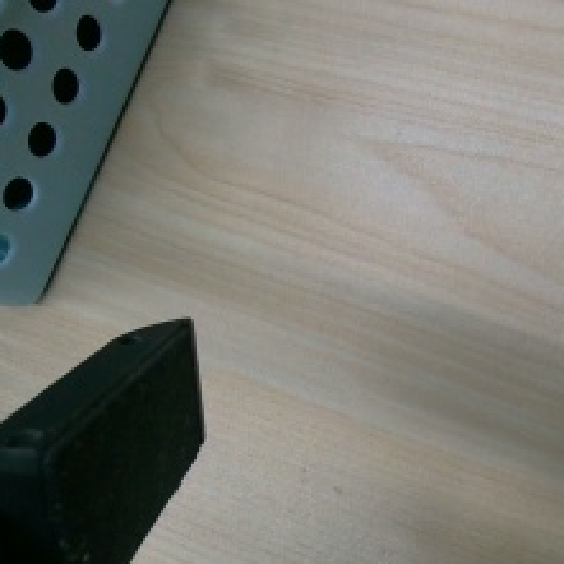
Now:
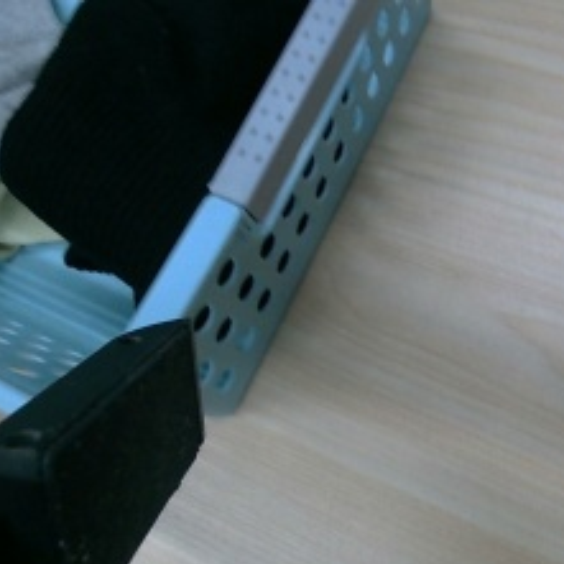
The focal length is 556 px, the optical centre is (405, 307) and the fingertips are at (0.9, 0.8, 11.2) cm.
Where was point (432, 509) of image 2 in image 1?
[290, 398]
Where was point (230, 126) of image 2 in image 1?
out of view
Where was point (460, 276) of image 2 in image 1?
[320, 99]
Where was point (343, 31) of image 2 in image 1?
out of view
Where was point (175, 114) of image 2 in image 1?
out of view
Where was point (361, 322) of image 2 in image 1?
[195, 171]
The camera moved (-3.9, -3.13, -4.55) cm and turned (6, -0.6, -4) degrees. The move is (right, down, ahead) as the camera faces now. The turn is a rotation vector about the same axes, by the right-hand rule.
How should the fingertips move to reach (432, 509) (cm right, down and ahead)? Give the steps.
In image 1: (290, 398)
Lens distortion: small
Without the rotation = (290, 398) rotated by (-6, 0.6, 4) degrees = (285, 450)
Disparity in x = 285 - 432 = -147 px
Pixels from centre = 285 - 405 = -120 px
Depth = (focal length · move right - pixels from centre · move ahead) / disparity = (556 · (-3.9) - (-120) · (-4.55)) / (-147) = (-2168.4 - 546) / (-147) = -2714.4 / (-147) = 18.5 cm
Right of the camera = (x - centre x) · depth / focal length = (432 - 405) · 18.5 / 556 = 0.9 cm
Down from the camera = (y - centre y) · depth / focal length = (509 - 307) · 18.5 / 556 = 6.7 cm
From the fingertips = (right, down, depth) - fingertips = (0.9, 6.7, 18.5) - (0.9, 0.8, 11.2) = (0.0, 5.9, 7.3) cm
If I closed now, would that point be between the fingertips? no
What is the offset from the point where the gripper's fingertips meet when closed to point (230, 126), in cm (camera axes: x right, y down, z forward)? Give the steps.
In image 1: out of view, so can't triangulate
Depth ≈ 19.7 cm
Right of the camera = (x - centre x) · depth / focal length = (230 - 405) · 19.7 / 556 = -6.2 cm
Down from the camera = (y - centre y) · depth / focal length = (126 - 307) · 19.7 / 556 = -6.4 cm
From the fingertips = (right, down, depth) - fingertips = (-6.2, -6.4, 19.7) - (0.9, 0.8, 11.2) = (-7.1, -7.2, 8.5) cm
If I closed now, would that point be between the fingertips? no
